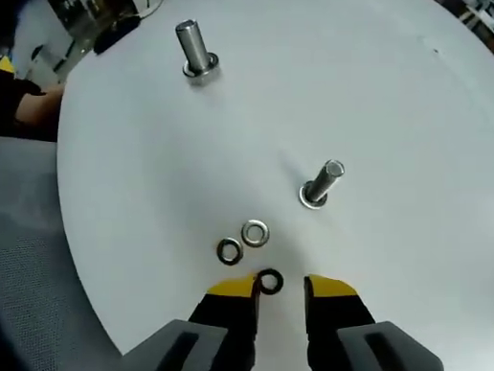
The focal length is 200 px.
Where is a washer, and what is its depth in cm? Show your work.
Position in the image: (253, 223)
Edge pixels: (245, 223), (264, 243)
Apparent span = √((264 − 245)² + (243 − 223)²) = 28 px
Real span ≈ 1.9 cm
Depth = focal length × real span ÷ apparent span = 200 × 1.9 ÷ 28 = 13.6 cm
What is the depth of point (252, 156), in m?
0.149
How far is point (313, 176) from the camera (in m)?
0.144
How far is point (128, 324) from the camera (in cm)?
11.3
